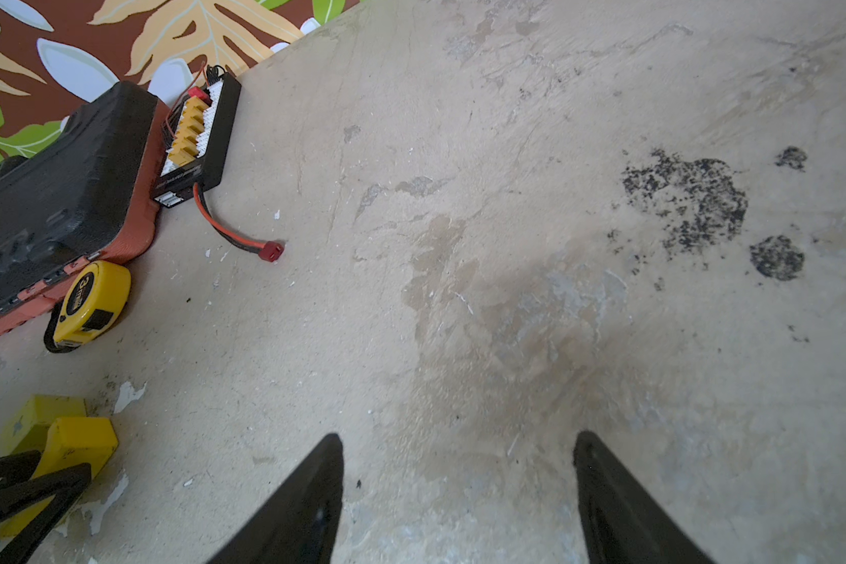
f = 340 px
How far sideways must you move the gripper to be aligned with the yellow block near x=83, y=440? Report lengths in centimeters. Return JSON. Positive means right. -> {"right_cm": -24.3}
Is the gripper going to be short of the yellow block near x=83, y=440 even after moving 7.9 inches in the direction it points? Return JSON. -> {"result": false}
